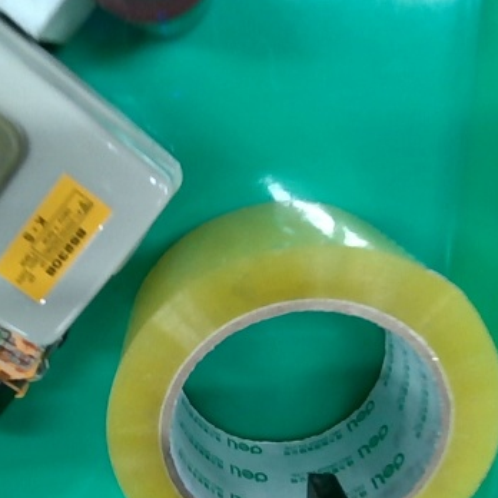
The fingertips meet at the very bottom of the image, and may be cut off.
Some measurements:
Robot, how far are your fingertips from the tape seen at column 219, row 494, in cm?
2.5 centimeters
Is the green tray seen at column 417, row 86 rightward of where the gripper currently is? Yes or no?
Yes
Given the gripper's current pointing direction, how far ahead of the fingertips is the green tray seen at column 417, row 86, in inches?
0.4 inches
